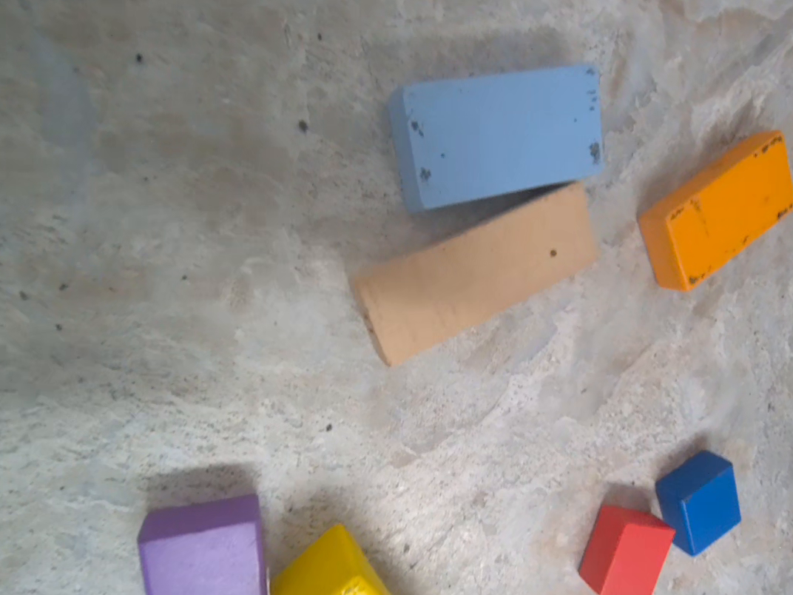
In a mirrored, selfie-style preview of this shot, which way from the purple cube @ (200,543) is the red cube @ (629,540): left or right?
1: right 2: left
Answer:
2
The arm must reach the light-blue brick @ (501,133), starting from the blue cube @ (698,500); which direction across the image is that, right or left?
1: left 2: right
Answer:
1
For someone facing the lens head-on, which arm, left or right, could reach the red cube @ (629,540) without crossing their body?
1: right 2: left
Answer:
2
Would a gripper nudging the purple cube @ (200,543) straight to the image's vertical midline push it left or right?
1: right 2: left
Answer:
1
